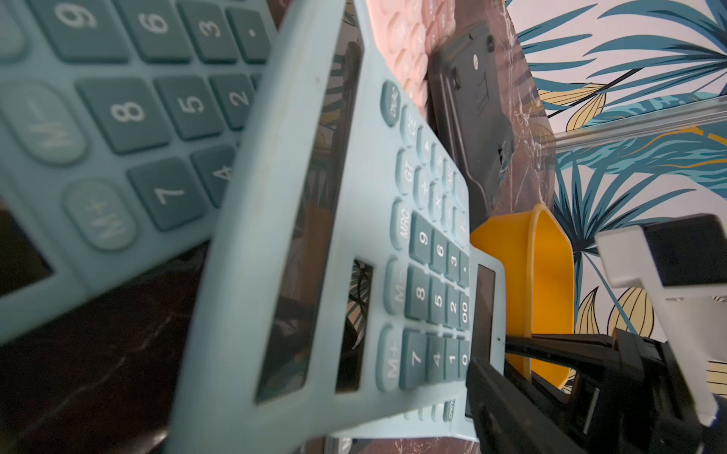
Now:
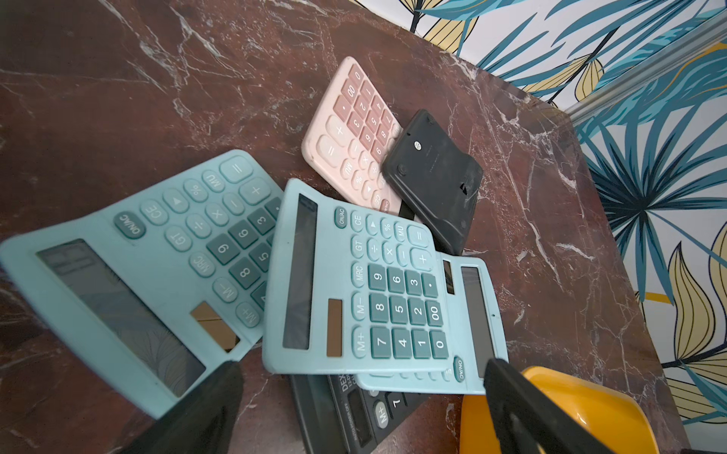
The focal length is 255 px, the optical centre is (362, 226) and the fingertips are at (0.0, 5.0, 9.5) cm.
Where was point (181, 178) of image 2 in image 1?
out of view
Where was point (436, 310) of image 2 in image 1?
[466, 307]
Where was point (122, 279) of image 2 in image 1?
out of view
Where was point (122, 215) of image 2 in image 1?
out of view
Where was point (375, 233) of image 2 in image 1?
[426, 163]
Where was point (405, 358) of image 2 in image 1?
[434, 383]
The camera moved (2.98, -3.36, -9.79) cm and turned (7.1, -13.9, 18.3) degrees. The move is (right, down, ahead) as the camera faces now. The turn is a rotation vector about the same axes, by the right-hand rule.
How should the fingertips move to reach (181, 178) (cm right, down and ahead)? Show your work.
In image 1: out of view, so can't triangulate
Estimated depth: about 18.2 cm
Right of the camera: about -13.0 cm
Down from the camera: about -3.2 cm
Offset = (right, down, depth) - fingertips = (-13.0, -3.2, 18.2) - (0.0, 5.0, 9.5) = (-13.0, -8.2, 8.7) cm
Would the fingertips close on that exact spot? no
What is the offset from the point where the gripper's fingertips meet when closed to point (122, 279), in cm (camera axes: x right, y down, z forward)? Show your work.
In image 1: out of view, so can't triangulate
Estimated depth: about 14.3 cm
Right of the camera: about -13.6 cm
Down from the camera: about 2.8 cm
Offset = (right, down, depth) - fingertips = (-13.6, 2.8, 14.3) - (0.0, 5.0, 9.5) = (-13.6, -2.2, 4.8) cm
Would the fingertips close on that exact spot? no
